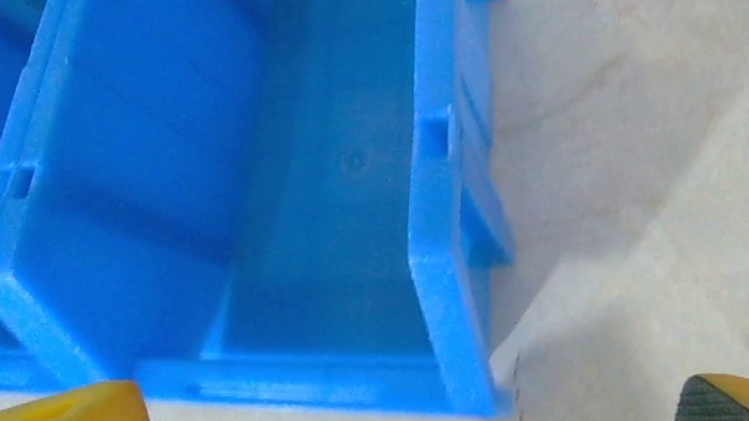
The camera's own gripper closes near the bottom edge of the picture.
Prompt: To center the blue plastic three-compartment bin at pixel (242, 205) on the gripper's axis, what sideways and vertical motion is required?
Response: 8.5 centimeters to the left / 6.3 centimeters down

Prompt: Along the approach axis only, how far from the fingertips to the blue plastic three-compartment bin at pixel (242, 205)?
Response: 19.2 centimeters

